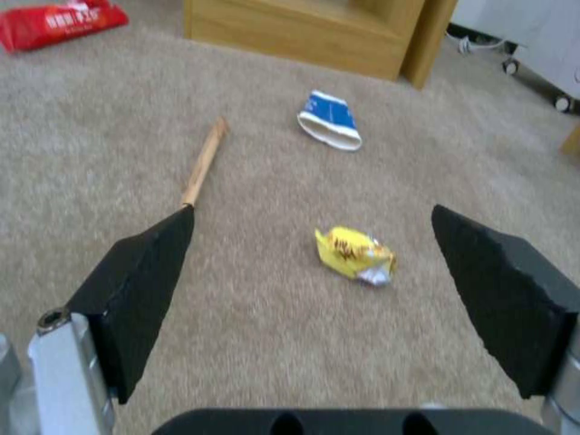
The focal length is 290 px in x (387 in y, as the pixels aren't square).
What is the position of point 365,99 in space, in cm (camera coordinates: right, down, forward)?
(18.5, -21.5, 70.8)

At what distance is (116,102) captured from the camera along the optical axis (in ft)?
1.474

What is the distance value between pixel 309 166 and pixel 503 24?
5.321 ft

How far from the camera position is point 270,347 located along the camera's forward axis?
282 millimetres

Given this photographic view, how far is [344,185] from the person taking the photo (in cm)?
47.3

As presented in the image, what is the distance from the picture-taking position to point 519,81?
4.259 feet

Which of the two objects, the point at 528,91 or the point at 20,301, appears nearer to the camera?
the point at 20,301

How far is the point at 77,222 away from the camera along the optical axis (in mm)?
308

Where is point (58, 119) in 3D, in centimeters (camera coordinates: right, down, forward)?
(-31.3, -10.0, 39.5)

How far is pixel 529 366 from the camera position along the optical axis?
3.08 inches

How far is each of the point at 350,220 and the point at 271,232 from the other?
0.403ft

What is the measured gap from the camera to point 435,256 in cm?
42.5

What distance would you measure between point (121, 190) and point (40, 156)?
0.334 ft

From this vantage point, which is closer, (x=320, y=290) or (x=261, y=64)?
(x=320, y=290)

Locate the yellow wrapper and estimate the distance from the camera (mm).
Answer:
(354, 255), 351 mm

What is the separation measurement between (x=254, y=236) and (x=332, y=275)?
0.102 m

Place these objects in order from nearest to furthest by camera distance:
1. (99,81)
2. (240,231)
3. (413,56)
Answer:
(240,231) < (99,81) < (413,56)

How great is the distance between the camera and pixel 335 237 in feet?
1.196
